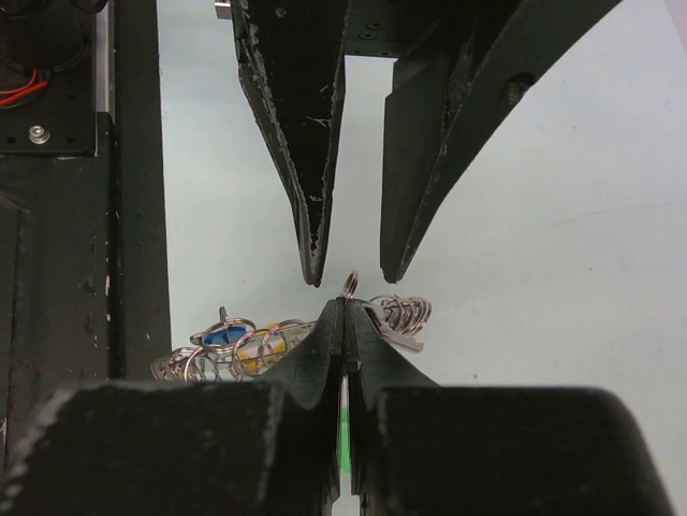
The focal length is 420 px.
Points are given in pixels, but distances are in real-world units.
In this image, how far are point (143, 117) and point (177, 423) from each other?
0.401 metres

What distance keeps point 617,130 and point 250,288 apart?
1.569 ft

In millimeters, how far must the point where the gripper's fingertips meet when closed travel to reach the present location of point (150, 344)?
228

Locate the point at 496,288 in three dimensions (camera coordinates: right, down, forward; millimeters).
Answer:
(142, 27, 403)

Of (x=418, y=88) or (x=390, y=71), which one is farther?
(x=390, y=71)

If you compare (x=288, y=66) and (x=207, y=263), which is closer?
(x=288, y=66)

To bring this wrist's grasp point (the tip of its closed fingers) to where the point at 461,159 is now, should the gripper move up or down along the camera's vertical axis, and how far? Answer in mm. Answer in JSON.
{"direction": "up", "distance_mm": 45}

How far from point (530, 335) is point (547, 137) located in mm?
234

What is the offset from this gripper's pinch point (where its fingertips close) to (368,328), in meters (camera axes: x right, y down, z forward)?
(0.007, 0.001, -0.037)

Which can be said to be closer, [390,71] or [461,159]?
[461,159]

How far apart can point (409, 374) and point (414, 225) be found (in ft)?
0.203

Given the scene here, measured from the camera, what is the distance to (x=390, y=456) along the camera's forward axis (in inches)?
1.24

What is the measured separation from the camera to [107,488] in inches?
1.17

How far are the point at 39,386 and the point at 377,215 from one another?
29.4 centimetres

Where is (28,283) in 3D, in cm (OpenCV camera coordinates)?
(-23.4, 1.6, 30.3)

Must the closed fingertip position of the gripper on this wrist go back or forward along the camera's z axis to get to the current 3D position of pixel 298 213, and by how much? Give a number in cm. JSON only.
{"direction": "back", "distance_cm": 1.9}

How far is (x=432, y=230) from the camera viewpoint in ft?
1.326

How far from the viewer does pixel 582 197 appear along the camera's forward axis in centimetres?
46.4

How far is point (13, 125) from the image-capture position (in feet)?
1.081

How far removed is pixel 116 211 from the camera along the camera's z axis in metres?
0.342

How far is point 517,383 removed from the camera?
0.380 m

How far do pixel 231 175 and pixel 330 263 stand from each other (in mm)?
116

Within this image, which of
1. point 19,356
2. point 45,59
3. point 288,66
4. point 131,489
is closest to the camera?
point 131,489

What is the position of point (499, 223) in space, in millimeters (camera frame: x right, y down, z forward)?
(154, -38, 426)

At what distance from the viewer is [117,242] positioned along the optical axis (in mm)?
334

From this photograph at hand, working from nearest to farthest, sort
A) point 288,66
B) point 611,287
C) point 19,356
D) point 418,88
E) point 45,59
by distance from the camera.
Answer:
1. point 288,66
2. point 418,88
3. point 19,356
4. point 45,59
5. point 611,287

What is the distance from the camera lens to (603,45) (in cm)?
55.1
